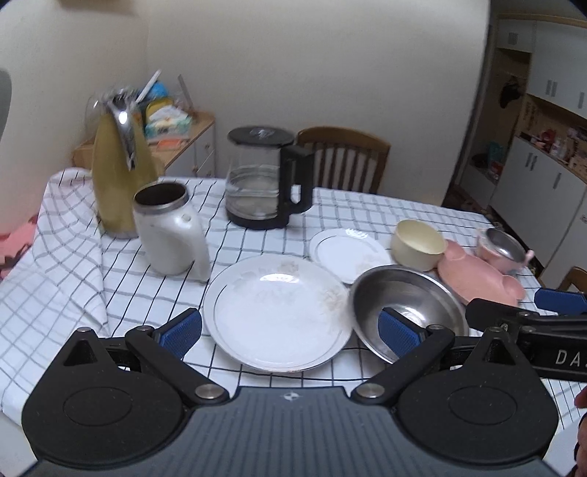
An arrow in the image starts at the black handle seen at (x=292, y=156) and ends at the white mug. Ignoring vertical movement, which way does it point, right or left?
left
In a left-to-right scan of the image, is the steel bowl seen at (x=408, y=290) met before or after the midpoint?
after
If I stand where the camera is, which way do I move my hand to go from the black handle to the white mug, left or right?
left
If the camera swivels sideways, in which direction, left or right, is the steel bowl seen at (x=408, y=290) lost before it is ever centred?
left
